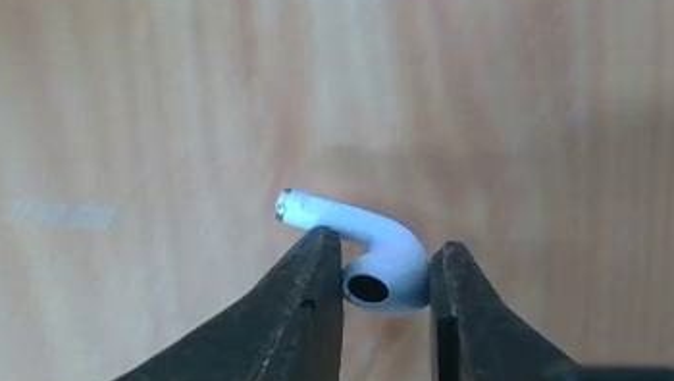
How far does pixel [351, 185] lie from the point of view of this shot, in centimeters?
16.7 centimeters
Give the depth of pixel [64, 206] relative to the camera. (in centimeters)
17.8 centimeters
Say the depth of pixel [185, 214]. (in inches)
6.8 inches
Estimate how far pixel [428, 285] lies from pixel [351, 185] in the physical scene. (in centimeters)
3.4 centimeters
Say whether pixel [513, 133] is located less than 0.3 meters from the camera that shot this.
yes
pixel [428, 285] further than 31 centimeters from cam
no
